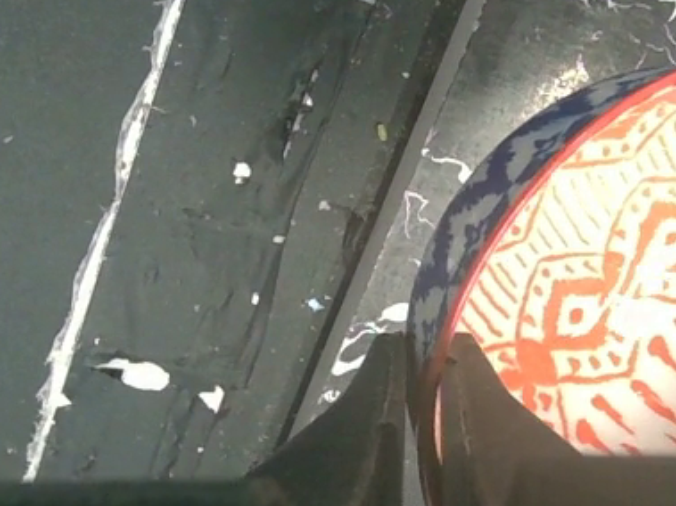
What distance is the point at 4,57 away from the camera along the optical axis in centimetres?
25.6

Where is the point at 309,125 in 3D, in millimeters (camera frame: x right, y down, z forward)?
(-10, -47, 289)

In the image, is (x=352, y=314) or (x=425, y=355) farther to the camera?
(x=352, y=314)

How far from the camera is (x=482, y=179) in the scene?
0.438ft

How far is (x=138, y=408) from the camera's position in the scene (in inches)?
12.57

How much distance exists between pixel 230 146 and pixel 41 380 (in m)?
0.112

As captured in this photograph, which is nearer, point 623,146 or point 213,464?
point 623,146

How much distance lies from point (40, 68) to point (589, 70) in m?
0.199

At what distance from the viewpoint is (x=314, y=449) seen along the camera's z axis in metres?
0.087

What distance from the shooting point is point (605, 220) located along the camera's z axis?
0.171 metres

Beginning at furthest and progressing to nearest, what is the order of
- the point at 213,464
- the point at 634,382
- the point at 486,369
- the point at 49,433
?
the point at 213,464
the point at 49,433
the point at 634,382
the point at 486,369

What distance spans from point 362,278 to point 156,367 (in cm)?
8.8

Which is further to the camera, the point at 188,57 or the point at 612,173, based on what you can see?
the point at 188,57

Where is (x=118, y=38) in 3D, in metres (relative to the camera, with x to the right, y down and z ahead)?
(-0.070, -0.070, 0.260)

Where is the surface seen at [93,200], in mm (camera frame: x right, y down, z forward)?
(-83, -18, 280)

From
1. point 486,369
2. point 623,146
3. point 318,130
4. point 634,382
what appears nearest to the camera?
point 486,369

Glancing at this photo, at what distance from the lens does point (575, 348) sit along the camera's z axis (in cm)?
18.0

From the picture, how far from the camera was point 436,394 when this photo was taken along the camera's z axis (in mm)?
118

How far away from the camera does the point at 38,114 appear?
0.265 m

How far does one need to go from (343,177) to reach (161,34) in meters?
0.083

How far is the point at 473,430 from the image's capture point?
0.297 feet

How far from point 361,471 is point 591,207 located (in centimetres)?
11.0
